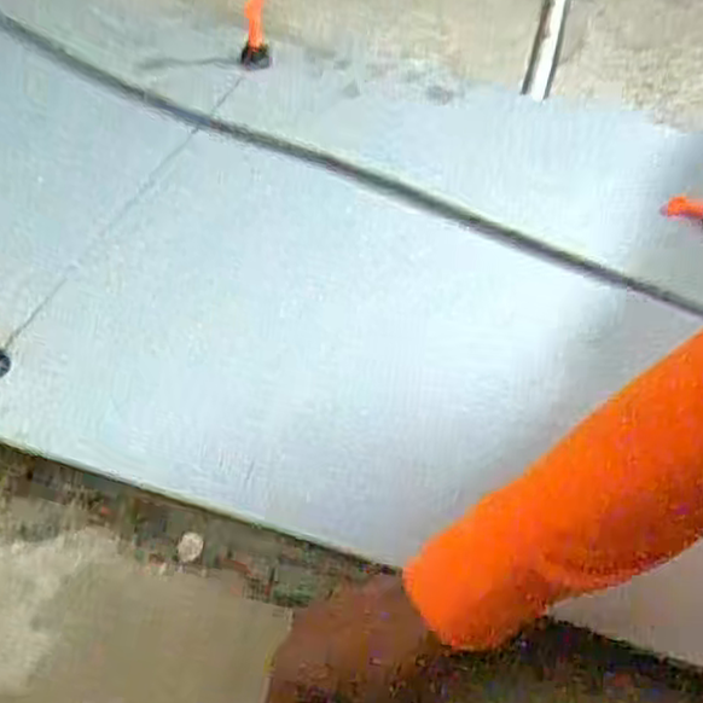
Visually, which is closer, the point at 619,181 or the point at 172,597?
the point at 172,597

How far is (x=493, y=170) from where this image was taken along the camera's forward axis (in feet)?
2.983

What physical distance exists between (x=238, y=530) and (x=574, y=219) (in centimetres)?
50.4

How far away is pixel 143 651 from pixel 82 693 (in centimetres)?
4.3

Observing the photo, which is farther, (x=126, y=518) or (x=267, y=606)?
(x=126, y=518)

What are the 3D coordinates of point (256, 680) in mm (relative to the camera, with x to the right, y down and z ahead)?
(-59, 202, 524)

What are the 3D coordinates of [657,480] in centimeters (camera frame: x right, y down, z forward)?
(15.6, 6.6, 44.2)

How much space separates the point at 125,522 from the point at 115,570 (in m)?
0.039

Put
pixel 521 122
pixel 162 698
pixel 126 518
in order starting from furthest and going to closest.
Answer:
pixel 521 122 > pixel 126 518 > pixel 162 698

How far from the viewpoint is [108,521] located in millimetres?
608

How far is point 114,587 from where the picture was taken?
22.47 inches

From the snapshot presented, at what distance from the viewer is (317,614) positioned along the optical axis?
1.785 ft

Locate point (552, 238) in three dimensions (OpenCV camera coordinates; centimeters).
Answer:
(21.0, -11.5, 94.1)

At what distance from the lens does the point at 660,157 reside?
0.856m

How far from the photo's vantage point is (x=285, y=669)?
525mm

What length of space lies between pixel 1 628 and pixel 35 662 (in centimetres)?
3.6

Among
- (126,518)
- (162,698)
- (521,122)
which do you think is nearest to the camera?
(162,698)

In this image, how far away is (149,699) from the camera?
1.702 ft

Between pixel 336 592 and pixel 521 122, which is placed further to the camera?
pixel 521 122

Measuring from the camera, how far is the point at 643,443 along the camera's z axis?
1.447 feet

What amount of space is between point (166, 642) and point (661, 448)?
32.1cm

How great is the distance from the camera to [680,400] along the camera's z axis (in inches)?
17.01
